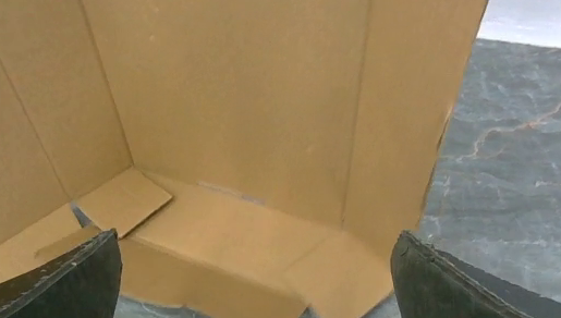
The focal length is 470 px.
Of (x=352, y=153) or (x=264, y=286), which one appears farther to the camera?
(x=264, y=286)

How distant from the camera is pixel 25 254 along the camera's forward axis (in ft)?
1.020

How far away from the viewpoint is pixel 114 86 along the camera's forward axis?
32.9cm

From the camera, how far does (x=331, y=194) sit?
0.319 meters

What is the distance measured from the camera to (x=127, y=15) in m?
0.283

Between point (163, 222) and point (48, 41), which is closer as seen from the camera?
point (48, 41)

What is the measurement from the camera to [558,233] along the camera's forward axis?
0.334m

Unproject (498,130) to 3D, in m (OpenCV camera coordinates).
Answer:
(0.183, -0.024, 0.406)

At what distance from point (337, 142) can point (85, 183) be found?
195 mm

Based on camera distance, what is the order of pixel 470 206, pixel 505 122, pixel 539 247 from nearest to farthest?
pixel 539 247 → pixel 470 206 → pixel 505 122

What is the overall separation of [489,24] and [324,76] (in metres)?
0.329

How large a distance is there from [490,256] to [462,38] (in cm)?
18.2

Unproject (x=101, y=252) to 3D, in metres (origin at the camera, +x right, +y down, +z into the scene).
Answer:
(-0.049, 0.026, 0.126)

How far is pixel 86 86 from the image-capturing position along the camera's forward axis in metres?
0.315

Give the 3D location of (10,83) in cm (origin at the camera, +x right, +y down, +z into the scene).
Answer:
(-15.8, -4.4, 27.0)

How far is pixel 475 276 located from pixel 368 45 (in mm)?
153

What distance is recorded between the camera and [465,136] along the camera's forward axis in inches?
15.82

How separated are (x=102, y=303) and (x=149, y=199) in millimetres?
237

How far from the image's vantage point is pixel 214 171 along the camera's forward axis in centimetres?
35.2

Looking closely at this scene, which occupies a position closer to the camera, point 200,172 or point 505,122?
point 200,172

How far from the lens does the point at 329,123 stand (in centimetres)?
27.9

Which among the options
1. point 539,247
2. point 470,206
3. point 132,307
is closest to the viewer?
point 132,307

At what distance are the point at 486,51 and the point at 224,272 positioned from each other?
344 mm
